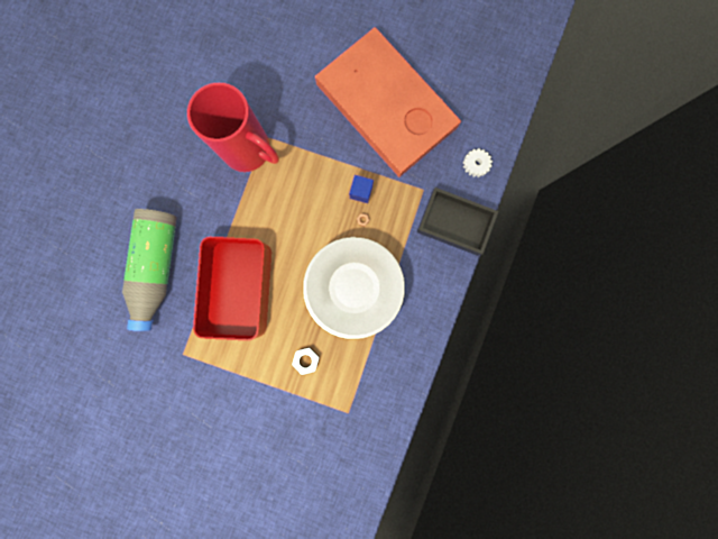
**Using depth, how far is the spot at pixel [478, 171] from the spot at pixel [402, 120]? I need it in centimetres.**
13.7

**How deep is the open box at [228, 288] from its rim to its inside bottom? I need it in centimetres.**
4.2

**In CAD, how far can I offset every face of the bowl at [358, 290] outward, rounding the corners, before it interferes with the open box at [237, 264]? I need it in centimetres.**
5.8

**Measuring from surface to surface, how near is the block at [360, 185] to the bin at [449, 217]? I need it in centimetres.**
8.4

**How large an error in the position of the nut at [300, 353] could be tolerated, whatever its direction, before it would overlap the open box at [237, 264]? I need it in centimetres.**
5.6

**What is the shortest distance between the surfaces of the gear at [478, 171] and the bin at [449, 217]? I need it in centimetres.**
4.5

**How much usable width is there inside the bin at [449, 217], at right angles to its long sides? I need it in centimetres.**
5.9

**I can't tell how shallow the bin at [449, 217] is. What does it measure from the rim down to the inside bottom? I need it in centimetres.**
1.8

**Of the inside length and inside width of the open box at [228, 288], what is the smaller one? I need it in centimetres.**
8.5

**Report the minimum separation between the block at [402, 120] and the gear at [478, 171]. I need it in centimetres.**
4.2

